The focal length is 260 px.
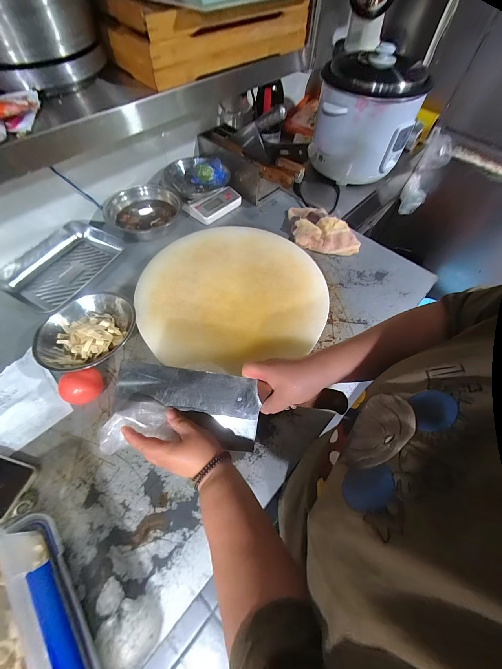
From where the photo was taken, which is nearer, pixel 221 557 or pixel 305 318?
pixel 221 557

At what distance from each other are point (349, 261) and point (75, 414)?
718mm

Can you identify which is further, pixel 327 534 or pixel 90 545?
pixel 90 545

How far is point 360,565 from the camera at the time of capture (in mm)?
156

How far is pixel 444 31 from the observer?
83.9 cm

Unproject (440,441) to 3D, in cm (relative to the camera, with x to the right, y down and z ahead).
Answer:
(13.2, 7.5, 17.8)

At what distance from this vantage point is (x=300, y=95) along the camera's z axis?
93.8cm

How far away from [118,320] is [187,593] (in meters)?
0.495

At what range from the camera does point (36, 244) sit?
64.6 centimetres

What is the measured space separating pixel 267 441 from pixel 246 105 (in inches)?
36.69

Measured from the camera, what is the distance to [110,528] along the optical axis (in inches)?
15.50

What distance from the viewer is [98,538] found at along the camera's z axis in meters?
0.388

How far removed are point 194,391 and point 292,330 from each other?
0.249 m

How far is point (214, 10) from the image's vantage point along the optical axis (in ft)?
1.197

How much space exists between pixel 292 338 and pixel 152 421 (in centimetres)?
29.9

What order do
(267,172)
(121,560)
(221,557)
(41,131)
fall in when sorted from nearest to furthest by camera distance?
(221,557) < (41,131) < (121,560) < (267,172)

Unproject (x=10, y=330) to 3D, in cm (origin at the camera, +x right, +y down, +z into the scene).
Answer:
(-52.2, -0.8, 55.3)

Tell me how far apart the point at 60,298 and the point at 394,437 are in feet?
2.351

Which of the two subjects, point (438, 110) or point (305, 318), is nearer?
point (305, 318)

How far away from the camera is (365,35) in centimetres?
79.1

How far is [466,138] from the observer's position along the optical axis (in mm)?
963

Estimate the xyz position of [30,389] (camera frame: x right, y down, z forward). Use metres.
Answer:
(-0.427, 0.106, 0.493)

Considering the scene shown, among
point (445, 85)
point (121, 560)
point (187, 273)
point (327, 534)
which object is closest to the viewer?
point (327, 534)
